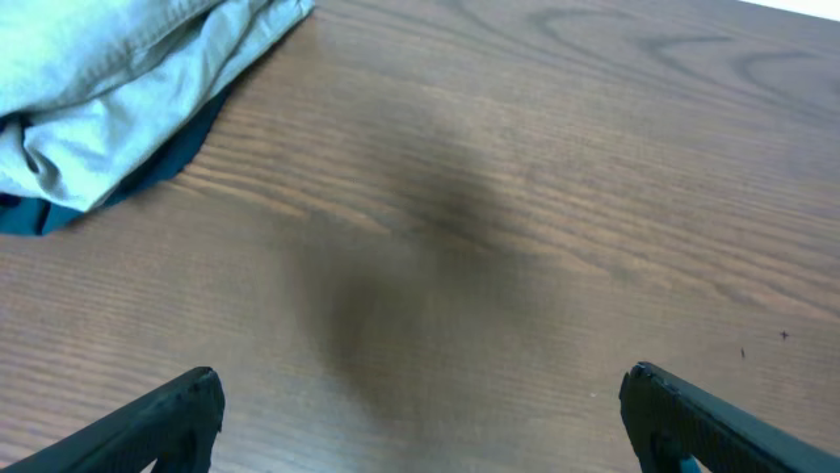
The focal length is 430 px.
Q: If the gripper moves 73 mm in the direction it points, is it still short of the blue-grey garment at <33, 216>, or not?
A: Yes
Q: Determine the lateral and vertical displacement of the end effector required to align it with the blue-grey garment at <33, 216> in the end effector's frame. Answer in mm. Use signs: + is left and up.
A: (+230, -26)
